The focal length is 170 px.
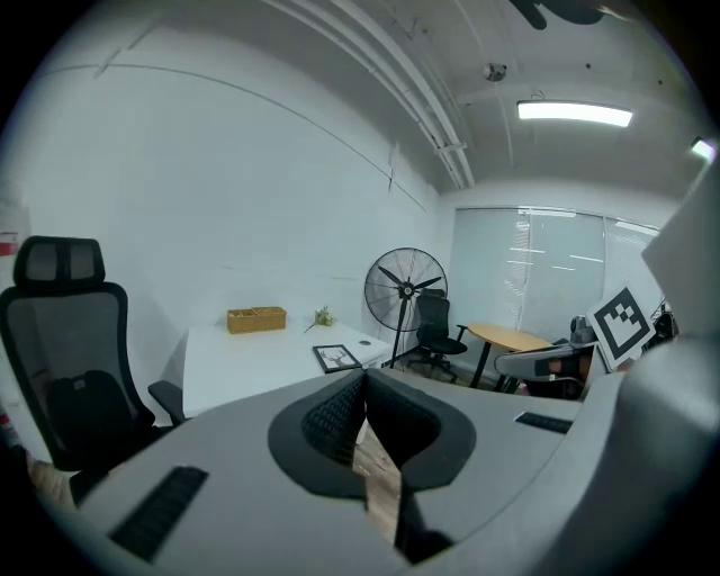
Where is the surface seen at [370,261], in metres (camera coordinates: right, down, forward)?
(0.094, -0.230, 1.508)

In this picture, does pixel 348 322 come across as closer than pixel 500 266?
Yes

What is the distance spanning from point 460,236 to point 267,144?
2.500m

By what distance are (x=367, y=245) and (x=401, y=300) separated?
1.945 feet

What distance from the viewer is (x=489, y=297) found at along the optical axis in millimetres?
1920

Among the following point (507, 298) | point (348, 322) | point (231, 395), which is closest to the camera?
point (231, 395)

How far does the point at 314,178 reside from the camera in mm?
997

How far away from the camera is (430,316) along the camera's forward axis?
6.887 feet

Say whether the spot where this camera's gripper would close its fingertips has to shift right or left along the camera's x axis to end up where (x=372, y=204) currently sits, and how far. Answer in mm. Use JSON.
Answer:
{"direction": "right", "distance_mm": 104}

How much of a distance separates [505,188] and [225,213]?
3.094 meters

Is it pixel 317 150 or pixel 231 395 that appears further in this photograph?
pixel 317 150

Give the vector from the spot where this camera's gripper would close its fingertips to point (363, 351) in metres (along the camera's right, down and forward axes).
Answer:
(0.009, 0.256, 0.669)

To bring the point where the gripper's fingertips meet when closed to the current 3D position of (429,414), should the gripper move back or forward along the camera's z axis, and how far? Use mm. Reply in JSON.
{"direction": "back", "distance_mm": 52}

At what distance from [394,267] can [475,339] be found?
1.633 metres

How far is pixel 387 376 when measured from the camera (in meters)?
0.092

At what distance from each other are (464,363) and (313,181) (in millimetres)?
2743

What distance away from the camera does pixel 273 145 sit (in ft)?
2.508

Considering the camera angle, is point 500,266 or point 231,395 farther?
point 500,266

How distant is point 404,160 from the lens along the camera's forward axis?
165.5cm

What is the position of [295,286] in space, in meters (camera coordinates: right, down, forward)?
(-0.417, -0.005, 1.048)

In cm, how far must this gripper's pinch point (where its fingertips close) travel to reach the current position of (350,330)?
97.0

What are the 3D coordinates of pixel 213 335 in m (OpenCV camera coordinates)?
(-0.676, 0.225, 0.619)

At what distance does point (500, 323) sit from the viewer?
5.912 ft

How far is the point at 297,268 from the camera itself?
3.408 feet

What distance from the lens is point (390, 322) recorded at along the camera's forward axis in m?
1.547

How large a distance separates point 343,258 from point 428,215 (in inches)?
63.09

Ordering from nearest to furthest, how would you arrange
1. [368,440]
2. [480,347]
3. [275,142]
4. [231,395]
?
1. [231,395]
2. [275,142]
3. [368,440]
4. [480,347]
